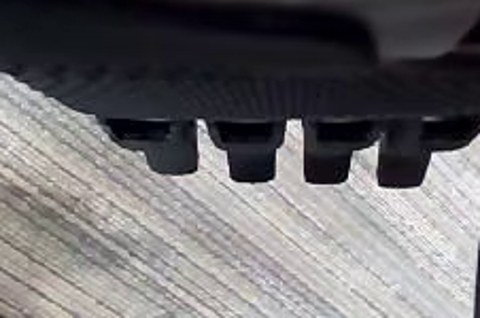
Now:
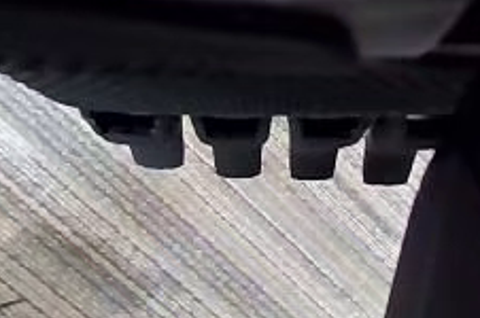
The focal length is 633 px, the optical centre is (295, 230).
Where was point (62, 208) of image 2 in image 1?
[28, 167]
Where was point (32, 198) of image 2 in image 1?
out of view
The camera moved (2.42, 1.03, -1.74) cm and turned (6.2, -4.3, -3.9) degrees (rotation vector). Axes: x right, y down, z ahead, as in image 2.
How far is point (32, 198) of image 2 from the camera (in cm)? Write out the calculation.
In image 1: out of view, so can't triangulate
Depth ≈ 44.3 cm
